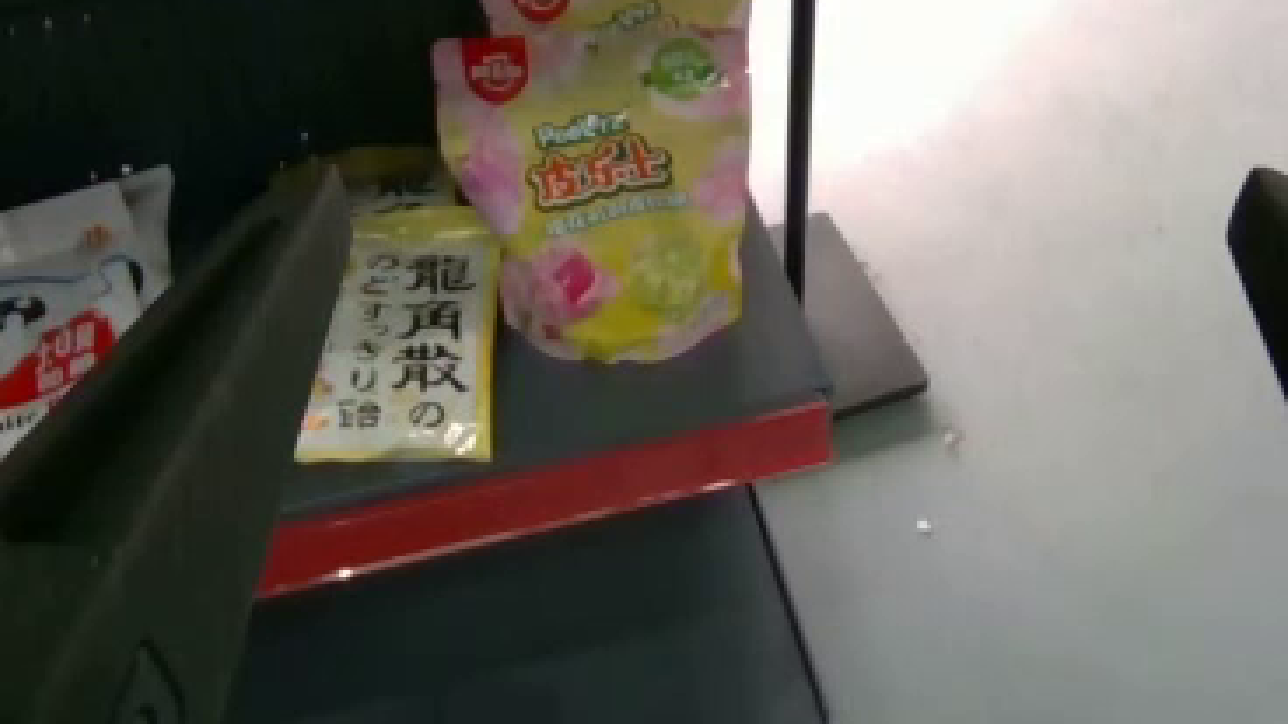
Give your best guess for how wide the yellow candy bag at (586,120) is. A rough figure will do.
0.15 meters
Guess how far the yellow candy bag at (586,120) is from the lens. A rough figure will do.
0.64 meters
